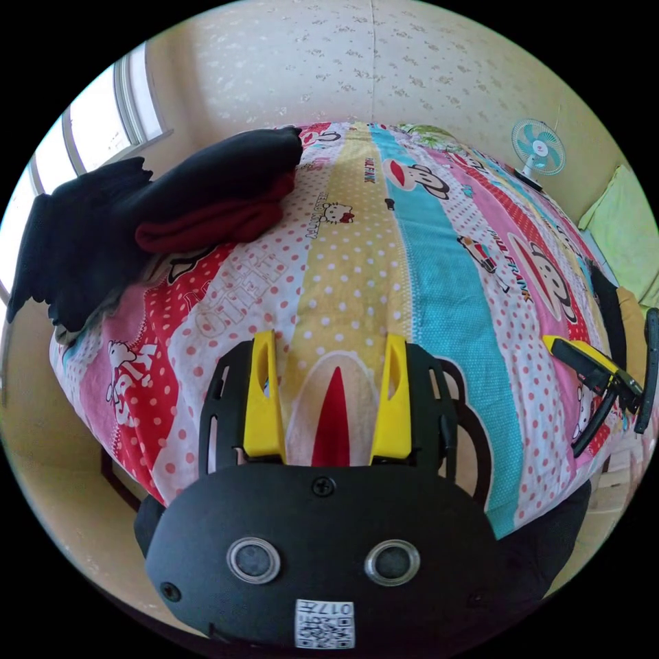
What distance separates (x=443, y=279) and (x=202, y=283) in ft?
0.910

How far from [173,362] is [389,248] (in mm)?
257

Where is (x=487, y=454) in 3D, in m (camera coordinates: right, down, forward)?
(0.128, 0.098, 0.112)

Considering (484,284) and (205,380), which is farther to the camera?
(484,284)

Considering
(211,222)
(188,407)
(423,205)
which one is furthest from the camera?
(423,205)

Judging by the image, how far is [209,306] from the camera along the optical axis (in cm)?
17.4

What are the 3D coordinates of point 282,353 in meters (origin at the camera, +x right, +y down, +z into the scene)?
(-0.041, 0.014, 0.153)

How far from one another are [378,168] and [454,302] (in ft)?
1.251

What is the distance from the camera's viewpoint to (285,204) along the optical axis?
25.7 centimetres

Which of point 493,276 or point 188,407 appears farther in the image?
point 493,276

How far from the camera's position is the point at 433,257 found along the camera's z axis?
0.685ft

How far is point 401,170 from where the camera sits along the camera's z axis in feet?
1.126

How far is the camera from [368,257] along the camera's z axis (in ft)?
0.665

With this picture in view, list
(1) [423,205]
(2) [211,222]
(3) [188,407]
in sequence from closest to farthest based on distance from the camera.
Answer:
(3) [188,407], (2) [211,222], (1) [423,205]

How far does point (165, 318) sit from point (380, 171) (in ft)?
1.567

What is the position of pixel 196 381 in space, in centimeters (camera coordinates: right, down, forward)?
(-11.3, 3.7, 13.6)

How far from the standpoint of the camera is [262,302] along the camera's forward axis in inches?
6.99

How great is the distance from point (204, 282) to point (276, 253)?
0.091 m

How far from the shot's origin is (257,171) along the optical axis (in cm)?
16.9

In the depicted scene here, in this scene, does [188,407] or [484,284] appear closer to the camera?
[188,407]

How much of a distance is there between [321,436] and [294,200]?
320 millimetres

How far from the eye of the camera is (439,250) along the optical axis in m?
0.217

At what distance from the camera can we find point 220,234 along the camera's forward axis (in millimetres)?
206
